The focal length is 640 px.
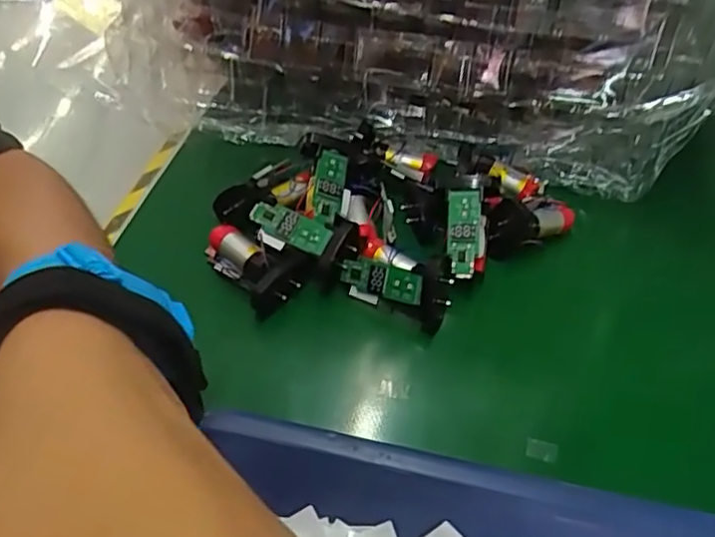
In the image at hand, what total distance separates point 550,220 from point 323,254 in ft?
0.391

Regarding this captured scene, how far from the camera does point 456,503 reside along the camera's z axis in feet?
0.701

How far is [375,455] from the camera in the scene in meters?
0.218

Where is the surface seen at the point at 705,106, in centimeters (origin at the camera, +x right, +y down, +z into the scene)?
(17.4, -8.1, 31.7)

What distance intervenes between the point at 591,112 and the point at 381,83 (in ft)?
0.368

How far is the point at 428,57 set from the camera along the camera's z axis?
33.6 cm

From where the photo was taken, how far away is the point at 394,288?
0.295 metres

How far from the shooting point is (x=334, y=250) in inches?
11.98

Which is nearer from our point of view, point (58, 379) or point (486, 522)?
point (58, 379)

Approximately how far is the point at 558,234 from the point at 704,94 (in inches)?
3.78

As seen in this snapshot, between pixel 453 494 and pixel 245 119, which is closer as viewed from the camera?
pixel 453 494

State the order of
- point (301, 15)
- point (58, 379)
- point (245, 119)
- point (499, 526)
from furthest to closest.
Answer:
point (245, 119) → point (301, 15) → point (499, 526) → point (58, 379)

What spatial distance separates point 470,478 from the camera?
21.4cm

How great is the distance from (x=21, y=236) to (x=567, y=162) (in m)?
0.280

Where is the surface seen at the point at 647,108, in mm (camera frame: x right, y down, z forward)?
(145, -80, 318)

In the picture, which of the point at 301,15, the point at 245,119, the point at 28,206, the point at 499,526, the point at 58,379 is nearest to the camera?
the point at 58,379

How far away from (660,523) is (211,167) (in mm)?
311

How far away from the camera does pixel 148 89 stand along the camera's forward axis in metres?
0.403

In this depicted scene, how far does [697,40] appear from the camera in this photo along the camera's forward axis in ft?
0.995

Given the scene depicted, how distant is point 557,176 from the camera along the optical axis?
0.363m

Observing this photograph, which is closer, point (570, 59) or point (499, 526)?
point (499, 526)

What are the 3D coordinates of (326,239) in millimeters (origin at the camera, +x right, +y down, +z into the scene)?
(-15, -14, 306)

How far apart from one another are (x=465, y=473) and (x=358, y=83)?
0.222 m
